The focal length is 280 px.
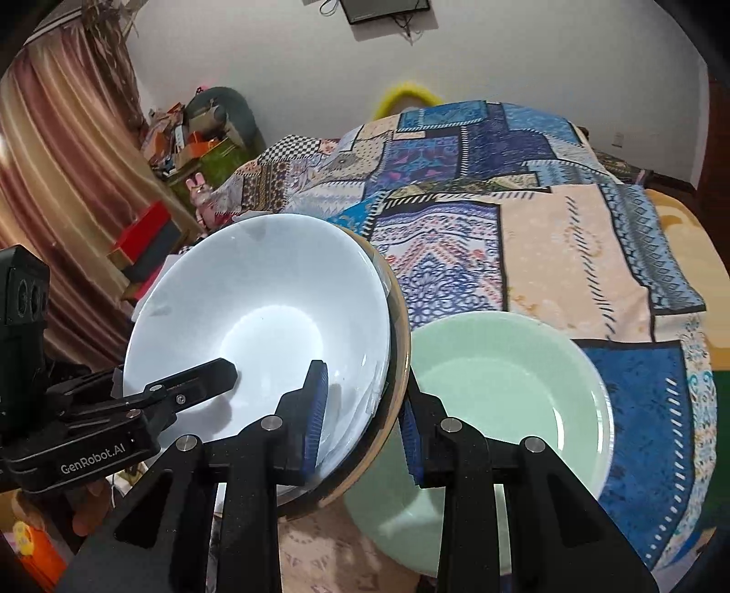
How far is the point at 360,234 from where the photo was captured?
371 mm

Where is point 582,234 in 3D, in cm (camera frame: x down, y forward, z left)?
(-8.0, 24.5, -26.5)

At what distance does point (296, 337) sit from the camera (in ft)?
0.492

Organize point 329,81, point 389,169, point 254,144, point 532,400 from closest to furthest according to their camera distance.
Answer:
point 532,400, point 389,169, point 329,81, point 254,144

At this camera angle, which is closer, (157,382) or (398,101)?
(157,382)

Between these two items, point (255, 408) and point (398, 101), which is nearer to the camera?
point (255, 408)

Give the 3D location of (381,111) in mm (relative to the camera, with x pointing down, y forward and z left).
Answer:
(-1016, 1238, -130)

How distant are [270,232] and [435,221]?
0.228 metres

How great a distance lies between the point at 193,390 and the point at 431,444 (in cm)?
11.3

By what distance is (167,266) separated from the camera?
2.376ft

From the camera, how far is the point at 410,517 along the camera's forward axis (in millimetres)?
140

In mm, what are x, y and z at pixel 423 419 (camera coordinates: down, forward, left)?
(36, 81, -21)

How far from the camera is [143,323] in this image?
13.1 cm

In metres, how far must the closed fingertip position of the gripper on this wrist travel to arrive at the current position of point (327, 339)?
0.027

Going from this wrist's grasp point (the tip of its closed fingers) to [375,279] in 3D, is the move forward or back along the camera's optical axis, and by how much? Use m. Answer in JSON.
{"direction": "back", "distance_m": 0.024}

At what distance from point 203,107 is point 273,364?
1.811m

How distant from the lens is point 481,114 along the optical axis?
555mm

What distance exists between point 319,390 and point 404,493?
11.8cm

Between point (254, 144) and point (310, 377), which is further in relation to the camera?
point (254, 144)

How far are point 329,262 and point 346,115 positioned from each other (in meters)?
1.560

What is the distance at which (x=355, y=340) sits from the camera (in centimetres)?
12.4

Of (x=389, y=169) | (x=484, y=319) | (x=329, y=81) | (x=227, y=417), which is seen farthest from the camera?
(x=329, y=81)

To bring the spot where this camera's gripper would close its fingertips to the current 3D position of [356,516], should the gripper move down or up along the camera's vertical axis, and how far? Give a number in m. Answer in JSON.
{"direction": "down", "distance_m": 0.100}

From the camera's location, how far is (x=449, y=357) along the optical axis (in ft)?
0.664

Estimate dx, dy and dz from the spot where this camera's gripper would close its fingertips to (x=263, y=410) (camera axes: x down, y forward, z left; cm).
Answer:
(2.0, 0.5, 5.0)

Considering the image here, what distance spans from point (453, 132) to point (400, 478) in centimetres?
72.5

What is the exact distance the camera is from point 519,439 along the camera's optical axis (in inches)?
5.95
